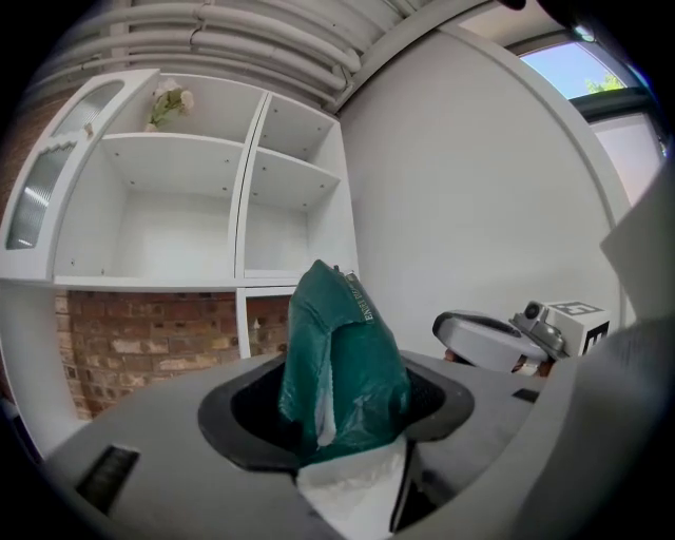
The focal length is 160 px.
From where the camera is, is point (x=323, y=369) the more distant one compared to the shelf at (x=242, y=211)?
No.
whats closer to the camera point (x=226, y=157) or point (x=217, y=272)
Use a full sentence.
Measured from the camera, the closer of point (x=226, y=157) and point (x=217, y=272) is point (x=226, y=157).
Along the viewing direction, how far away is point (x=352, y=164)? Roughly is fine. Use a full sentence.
The image puts point (x=352, y=164) at a depth of 38 inches.
